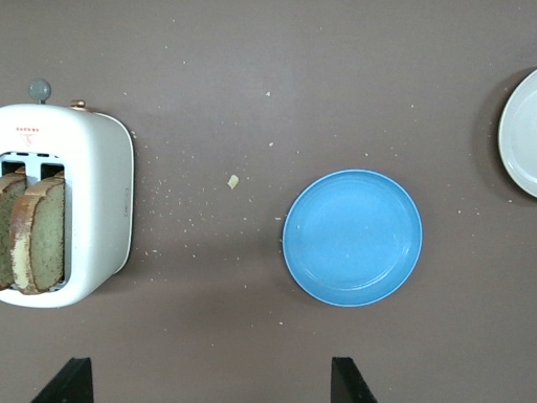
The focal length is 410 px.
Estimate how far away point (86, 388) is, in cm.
14.6
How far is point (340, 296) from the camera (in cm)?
59.3
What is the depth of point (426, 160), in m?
0.578
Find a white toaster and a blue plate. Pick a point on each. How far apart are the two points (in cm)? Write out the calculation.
White toaster: at (94, 203), depth ≈ 43.6 cm
Blue plate: at (352, 237), depth ≈ 59.1 cm
Gap across the image ≈ 32.4 cm
Depth gap = 59.1 - 43.6 = 15.5 cm
Total distance = sqrt(gap across the image^2 + depth gap^2) = sqrt(32.4^2 + 15.5^2) = 35.9 cm
